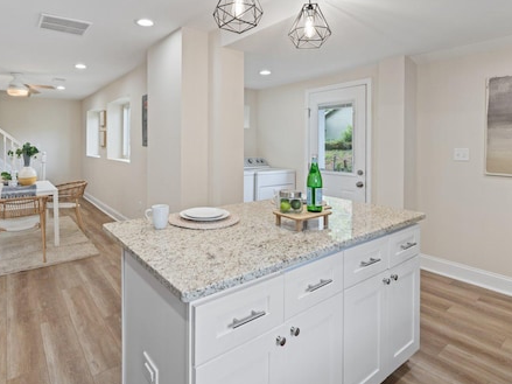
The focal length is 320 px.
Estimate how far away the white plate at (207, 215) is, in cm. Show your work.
Edges: (179, 214), (230, 214)
True size ≈ 28.0 cm
Apparent size = 230 - 179 = 51 px
Depth = focal length · true size / apparent size = 320 · 28.0 / 51 = 175.7 cm
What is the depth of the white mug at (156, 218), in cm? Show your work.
Edges: (156, 204), (156, 229)
True size ≈ 12.4 cm
Apparent size = 229 - 204 = 25 px
Depth = focal length · true size / apparent size = 320 · 12.4 / 25 = 158.7 cm
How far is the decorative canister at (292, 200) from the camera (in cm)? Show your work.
Edges: (277, 201), (303, 201)
True size ≈ 13.6 cm
Apparent size = 303 - 277 = 26 px
Depth = focal length · true size / apparent size = 320 · 13.6 / 26 = 167.4 cm
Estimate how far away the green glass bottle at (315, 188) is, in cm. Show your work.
Edges: (314, 156), (314, 212)
True size ≈ 29.2 cm
Apparent size = 212 - 156 = 56 px
Depth = focal length · true size / apparent size = 320 · 29.2 / 56 = 166.9 cm
